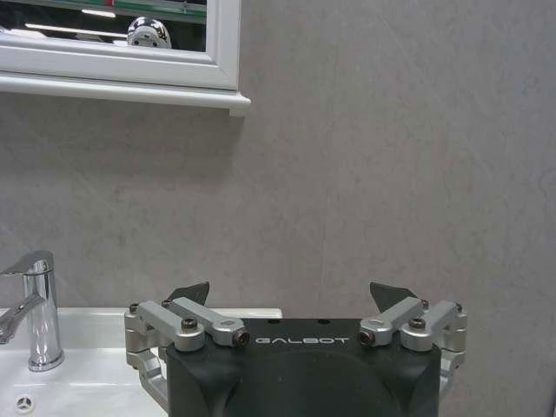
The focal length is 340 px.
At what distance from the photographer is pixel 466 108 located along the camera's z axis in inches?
26.45

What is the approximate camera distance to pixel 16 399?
0.508m

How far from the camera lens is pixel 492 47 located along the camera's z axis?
661mm

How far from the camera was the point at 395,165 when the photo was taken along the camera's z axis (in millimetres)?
668

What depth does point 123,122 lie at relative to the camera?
1.925 ft

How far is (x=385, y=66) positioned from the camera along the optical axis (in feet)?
2.084

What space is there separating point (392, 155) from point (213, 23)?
0.400m

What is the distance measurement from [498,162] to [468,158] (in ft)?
0.229

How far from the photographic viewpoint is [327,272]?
68.3 cm

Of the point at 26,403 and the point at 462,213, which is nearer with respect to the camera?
the point at 26,403

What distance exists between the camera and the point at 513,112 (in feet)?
2.255

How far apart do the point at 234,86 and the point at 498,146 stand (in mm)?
558

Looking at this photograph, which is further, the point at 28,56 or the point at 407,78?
the point at 407,78

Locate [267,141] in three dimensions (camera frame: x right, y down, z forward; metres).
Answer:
(-0.012, -0.128, 0.625)

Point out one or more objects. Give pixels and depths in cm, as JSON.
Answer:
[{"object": "tap", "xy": [35, 304], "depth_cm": 52.0}]

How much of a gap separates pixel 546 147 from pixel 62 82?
2.948ft

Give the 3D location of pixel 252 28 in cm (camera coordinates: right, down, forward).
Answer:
(-3.7, -32.0, 59.1)

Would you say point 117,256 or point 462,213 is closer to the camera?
point 117,256
